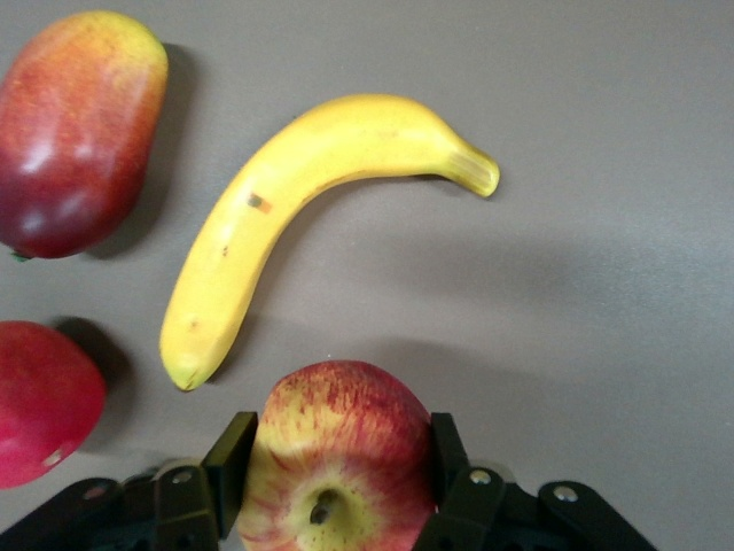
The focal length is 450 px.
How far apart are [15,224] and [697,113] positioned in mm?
322

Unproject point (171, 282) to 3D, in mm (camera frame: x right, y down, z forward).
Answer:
(-110, 1, 244)

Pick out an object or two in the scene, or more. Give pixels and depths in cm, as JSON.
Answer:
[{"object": "banana", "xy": [271, 181], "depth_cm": 19.7}, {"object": "mango-like fruit", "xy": [76, 126], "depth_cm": 18.8}, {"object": "apple", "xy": [333, 454], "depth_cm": 12.4}]

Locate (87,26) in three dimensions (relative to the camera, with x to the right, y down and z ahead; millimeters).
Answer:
(-121, -108, 188)

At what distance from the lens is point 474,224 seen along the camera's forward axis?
0.23 meters

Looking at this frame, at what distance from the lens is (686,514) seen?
23.3cm

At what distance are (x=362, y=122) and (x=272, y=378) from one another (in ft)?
0.47

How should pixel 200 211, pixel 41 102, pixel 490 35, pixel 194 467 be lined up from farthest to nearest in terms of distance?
pixel 200 211 → pixel 490 35 → pixel 41 102 → pixel 194 467

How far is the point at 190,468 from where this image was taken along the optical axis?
0.12 meters

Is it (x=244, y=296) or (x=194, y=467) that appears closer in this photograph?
(x=194, y=467)

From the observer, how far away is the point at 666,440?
0.23 m

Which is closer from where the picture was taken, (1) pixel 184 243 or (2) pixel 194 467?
(2) pixel 194 467

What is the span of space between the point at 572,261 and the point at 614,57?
3.96 inches

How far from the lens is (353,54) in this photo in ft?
0.74

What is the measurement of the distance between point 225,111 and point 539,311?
195 millimetres

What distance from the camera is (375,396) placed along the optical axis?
134 mm

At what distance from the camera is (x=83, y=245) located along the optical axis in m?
0.21

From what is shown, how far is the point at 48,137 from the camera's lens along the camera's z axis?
0.19 metres
